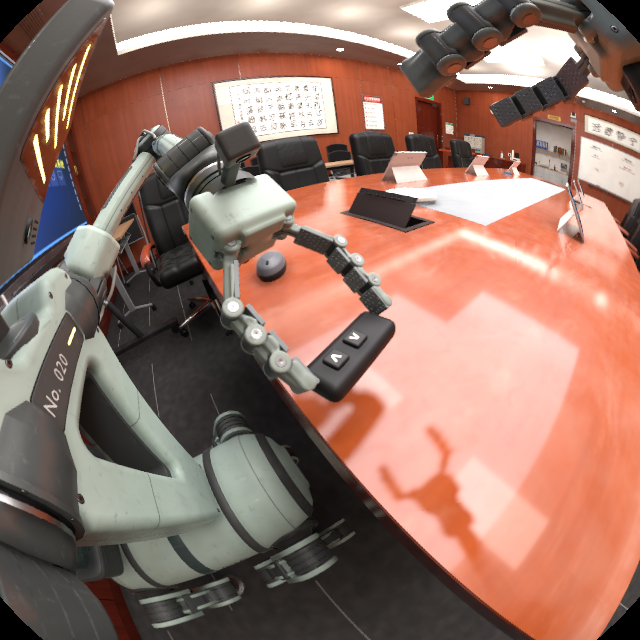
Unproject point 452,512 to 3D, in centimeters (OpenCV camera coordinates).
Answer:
(10.6, 15.4, 14.4)

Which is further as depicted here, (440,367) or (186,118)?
(186,118)

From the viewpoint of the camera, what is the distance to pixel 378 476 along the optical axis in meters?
0.183

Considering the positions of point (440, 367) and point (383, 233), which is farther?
point (383, 233)

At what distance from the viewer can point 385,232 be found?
59.1 centimetres

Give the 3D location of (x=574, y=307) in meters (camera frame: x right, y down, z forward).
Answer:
(0.457, -0.022, 0.295)

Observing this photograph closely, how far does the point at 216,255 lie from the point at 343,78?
511.8 centimetres

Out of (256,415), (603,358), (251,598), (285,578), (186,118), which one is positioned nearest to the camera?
(603,358)

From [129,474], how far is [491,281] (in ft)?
1.915

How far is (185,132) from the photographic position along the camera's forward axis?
244.2cm

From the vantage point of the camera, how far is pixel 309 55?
2.547 meters

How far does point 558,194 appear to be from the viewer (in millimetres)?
1251

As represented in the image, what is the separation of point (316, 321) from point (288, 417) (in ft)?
2.765

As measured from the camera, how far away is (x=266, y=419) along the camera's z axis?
1.067m

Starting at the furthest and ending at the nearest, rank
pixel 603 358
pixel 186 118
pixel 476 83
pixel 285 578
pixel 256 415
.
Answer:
1. pixel 476 83
2. pixel 186 118
3. pixel 256 415
4. pixel 285 578
5. pixel 603 358

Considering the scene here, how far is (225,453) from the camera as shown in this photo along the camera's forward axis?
17.17 inches

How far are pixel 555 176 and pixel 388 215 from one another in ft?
33.071

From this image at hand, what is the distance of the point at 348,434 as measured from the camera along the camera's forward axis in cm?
21.9

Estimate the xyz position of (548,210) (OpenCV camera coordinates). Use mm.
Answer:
(1098, -526, 793)

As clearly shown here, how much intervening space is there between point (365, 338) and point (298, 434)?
0.929 metres

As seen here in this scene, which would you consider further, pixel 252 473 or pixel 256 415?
pixel 256 415

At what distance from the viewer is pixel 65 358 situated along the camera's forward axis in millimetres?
155

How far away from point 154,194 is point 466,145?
3611mm
